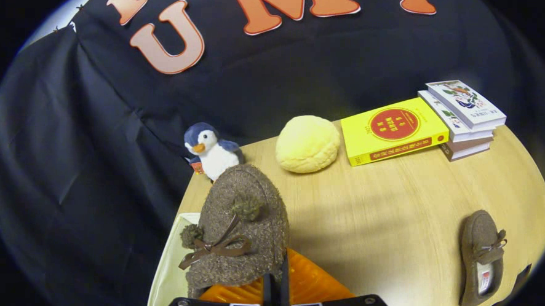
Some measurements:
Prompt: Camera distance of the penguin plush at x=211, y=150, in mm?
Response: 571

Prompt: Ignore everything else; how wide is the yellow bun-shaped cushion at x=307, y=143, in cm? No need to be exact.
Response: 16

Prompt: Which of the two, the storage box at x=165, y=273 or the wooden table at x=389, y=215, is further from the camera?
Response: wooden table

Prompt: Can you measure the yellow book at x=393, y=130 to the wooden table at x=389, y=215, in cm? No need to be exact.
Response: 25

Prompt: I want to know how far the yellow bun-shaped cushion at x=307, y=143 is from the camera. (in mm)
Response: 467

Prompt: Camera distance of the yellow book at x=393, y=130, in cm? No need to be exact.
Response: 45

